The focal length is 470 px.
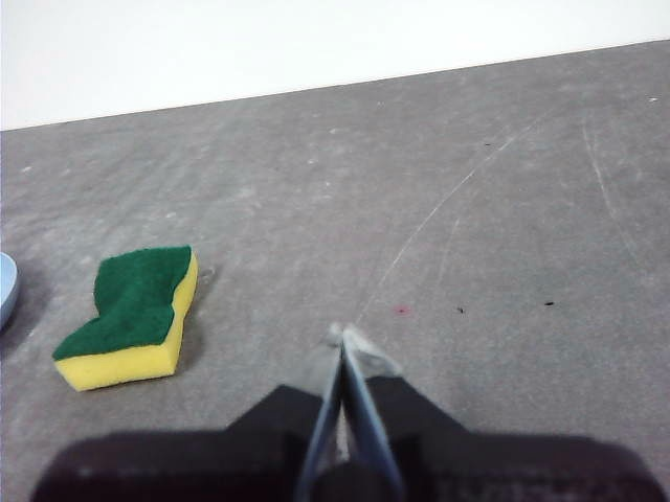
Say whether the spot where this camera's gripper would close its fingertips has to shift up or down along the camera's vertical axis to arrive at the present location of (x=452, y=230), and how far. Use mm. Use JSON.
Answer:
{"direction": "up", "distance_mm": 41}

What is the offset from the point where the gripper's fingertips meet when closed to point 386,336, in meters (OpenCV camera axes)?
(0.027, 0.027, 0.155)

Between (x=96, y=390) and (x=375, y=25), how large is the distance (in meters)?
0.62

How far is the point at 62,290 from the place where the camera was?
0.39m

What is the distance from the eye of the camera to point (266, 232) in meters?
0.41

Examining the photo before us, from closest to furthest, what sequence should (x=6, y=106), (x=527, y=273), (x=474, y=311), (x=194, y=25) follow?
(x=474, y=311) → (x=527, y=273) → (x=194, y=25) → (x=6, y=106)

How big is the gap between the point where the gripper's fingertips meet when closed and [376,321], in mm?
170

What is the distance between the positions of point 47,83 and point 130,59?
0.16 m

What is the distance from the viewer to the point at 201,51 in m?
0.75

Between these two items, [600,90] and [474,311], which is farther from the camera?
[600,90]

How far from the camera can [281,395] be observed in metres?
0.09

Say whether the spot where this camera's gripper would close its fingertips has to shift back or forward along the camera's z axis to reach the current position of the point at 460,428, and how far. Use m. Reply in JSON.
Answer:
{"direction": "back", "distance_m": 0.049}

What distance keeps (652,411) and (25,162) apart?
0.77m

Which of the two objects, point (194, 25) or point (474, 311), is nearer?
point (474, 311)

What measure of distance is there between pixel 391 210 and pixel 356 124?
22.4 cm

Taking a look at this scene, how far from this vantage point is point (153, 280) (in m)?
0.32

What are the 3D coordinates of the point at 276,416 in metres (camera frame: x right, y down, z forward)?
(-0.012, 0.030, 0.084)

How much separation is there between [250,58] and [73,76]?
0.994 feet

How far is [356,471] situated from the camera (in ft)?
0.30

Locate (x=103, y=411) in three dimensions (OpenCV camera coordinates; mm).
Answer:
(-139, 94, 275)

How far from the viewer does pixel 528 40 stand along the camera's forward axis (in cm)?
69.1

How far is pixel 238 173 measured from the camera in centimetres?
52.6

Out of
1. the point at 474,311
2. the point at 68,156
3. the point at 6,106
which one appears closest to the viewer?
the point at 474,311

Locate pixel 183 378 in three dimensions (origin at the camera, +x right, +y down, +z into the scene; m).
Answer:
(-0.097, 0.078, 0.287)

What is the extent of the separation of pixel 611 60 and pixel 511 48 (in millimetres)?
136

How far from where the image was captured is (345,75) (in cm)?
74.8
